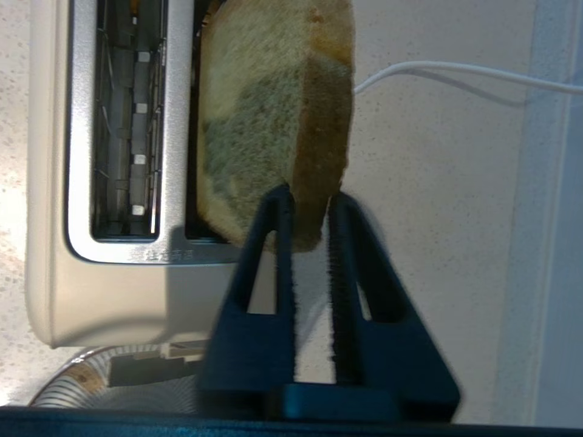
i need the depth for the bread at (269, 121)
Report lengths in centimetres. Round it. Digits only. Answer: 12
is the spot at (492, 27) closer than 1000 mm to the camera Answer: yes
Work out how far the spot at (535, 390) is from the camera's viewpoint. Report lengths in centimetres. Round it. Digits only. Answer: 50
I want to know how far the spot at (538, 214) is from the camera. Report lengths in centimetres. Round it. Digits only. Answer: 51
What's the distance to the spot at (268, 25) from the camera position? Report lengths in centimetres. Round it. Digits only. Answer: 12
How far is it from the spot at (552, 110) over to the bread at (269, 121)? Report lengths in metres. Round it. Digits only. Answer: 0.51
